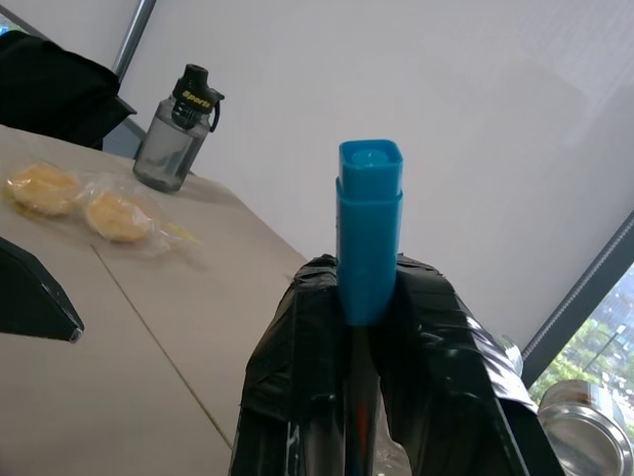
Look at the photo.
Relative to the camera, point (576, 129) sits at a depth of 63 centimeters.
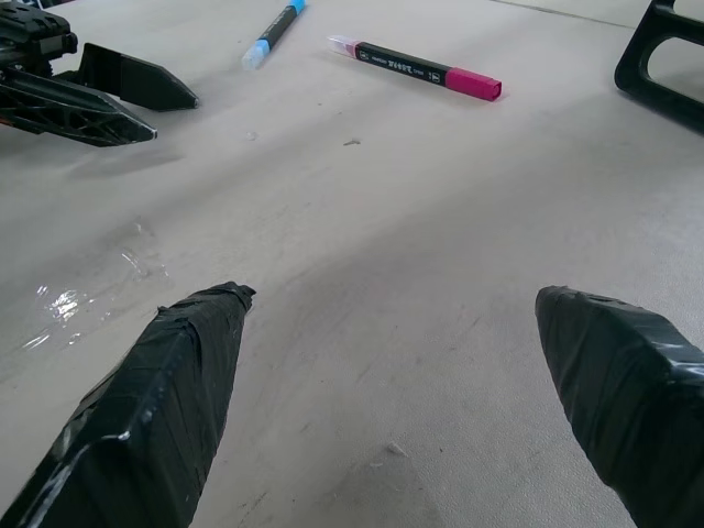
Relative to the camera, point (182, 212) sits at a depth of 20 centimeters.
